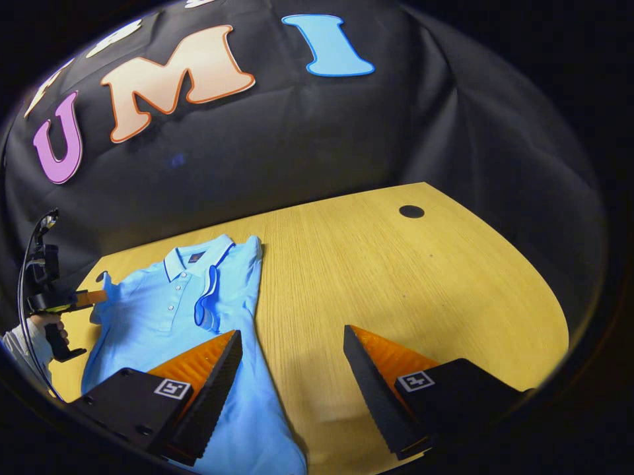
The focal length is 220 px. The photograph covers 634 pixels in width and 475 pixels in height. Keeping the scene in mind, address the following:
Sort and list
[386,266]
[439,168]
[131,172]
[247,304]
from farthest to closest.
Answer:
[439,168], [131,172], [386,266], [247,304]

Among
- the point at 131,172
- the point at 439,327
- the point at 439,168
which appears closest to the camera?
the point at 439,327

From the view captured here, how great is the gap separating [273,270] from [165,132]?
0.412m

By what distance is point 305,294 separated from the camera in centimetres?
27.9

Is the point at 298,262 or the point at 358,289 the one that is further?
the point at 298,262

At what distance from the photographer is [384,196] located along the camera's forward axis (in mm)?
490

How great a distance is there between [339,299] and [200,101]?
49.7 centimetres

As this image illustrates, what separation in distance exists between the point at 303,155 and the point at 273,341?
0.420 metres

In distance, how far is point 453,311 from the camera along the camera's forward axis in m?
0.213

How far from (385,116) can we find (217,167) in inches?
16.89

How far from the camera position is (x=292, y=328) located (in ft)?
0.766

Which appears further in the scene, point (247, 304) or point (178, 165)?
point (178, 165)

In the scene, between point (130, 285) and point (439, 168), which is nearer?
point (130, 285)

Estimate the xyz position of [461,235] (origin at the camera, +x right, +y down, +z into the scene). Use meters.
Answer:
(0.271, -0.005, 0.326)

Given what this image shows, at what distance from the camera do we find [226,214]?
0.490 metres

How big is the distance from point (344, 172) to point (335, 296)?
14.15 inches

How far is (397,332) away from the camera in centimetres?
20.9

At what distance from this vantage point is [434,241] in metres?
0.330

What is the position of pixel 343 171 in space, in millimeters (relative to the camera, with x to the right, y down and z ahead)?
(70, -186, 498)

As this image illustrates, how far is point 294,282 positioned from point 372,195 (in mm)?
329

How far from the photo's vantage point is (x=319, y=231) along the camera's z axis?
0.407 metres

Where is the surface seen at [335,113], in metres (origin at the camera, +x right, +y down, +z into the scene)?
(0.053, -0.316, 0.400)

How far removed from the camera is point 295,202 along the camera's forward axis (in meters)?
0.518
